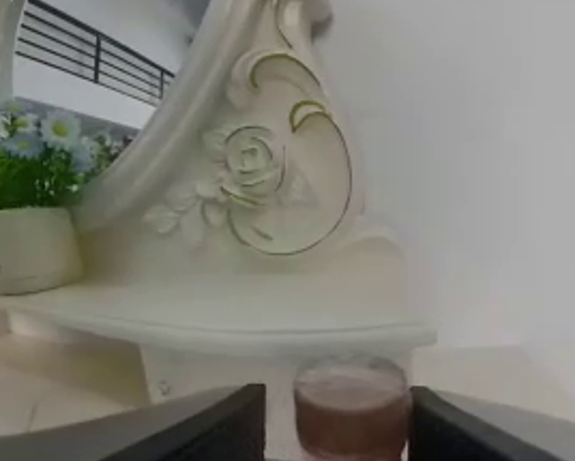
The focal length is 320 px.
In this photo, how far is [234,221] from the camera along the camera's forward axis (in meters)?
0.292

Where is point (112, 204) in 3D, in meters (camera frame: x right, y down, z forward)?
(-0.180, -0.027, 0.320)

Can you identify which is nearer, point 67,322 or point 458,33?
point 67,322

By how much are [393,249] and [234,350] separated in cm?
16.0

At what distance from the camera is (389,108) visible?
0.839 feet

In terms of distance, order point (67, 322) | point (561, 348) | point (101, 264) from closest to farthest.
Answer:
point (67, 322), point (561, 348), point (101, 264)

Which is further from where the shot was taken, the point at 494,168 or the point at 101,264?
the point at 101,264

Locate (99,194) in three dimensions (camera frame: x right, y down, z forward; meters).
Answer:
(-0.194, -0.038, 0.317)

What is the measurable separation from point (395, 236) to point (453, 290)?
0.232 ft

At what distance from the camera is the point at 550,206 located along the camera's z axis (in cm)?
23.2

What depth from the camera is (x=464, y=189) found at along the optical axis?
0.248m

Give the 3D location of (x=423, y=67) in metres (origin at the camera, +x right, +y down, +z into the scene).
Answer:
(0.114, -0.142, 0.247)

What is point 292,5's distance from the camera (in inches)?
10.31

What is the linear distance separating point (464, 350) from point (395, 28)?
0.298m

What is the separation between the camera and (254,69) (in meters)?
0.274

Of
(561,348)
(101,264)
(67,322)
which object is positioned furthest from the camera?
(101,264)

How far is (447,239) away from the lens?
25.3cm

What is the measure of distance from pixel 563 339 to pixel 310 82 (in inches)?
13.26

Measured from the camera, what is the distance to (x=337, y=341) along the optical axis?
150 mm

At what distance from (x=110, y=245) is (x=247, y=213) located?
165 mm

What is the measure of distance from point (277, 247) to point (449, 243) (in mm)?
148

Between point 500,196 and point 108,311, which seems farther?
point 500,196

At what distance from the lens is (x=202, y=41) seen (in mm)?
281
